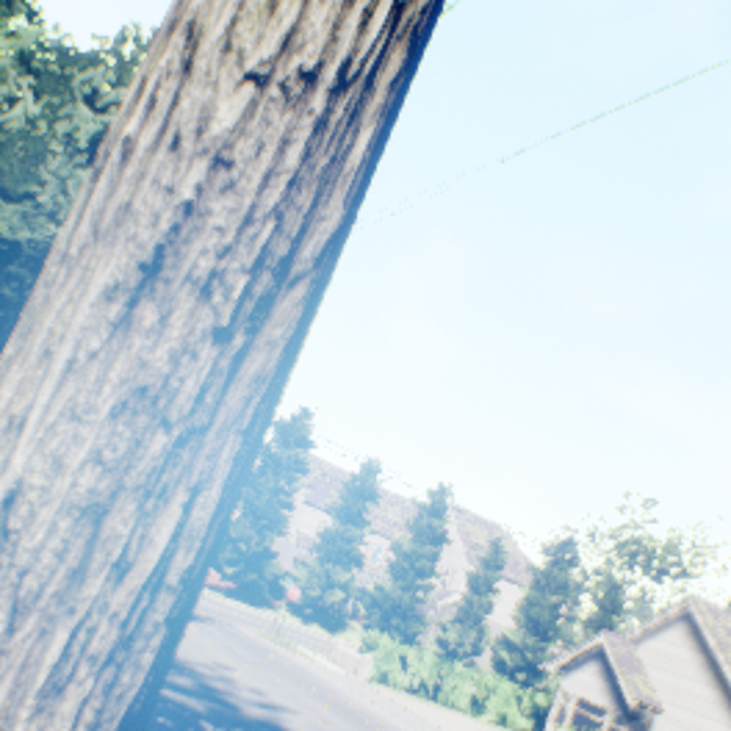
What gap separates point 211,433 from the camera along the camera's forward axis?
1.59 m

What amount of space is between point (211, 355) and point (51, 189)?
1972 cm

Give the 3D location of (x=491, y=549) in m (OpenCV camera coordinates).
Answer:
(8.61, 12.85, 59.70)

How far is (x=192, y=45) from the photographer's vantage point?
163cm

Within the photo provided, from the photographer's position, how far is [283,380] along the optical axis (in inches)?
70.7

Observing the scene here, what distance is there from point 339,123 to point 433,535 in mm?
57238

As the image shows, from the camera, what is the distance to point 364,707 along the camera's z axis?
25.3 metres

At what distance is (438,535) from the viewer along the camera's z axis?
57440mm

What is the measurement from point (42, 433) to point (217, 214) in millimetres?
475

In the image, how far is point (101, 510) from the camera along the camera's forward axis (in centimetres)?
147

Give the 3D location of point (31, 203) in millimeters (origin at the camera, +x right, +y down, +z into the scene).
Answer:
(-7077, -3324, 19242)

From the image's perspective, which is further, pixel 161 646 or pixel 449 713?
pixel 449 713

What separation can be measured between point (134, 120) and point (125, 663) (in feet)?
3.16

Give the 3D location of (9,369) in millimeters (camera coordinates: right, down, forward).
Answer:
(-617, 15, 1545)

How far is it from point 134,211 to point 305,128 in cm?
34

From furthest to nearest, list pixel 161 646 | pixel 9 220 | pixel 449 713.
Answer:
1. pixel 449 713
2. pixel 9 220
3. pixel 161 646

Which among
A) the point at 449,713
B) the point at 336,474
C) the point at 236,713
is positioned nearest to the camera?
the point at 236,713

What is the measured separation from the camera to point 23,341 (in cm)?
155

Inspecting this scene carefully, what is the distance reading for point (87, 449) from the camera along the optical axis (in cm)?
148

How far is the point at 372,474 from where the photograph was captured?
2156 inches

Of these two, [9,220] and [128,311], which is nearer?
[128,311]

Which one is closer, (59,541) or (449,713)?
(59,541)

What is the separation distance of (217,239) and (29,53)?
76.6 ft
